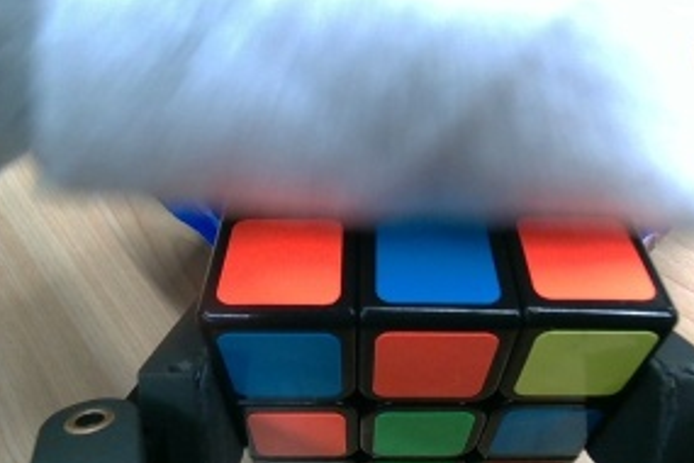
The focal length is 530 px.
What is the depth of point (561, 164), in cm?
8.2
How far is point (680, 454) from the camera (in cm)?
7.0
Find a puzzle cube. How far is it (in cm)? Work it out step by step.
Position in the image: (434, 359)
Endpoints: (215, 356), (646, 356)
Size in pixels = 646 - 215 = 431 px
Real size ≈ 5.7 cm
Distance from the camera = focal length × real size / size in pixels = 530 × 5.7 / 431 = 7.0 cm
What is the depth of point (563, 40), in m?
0.079
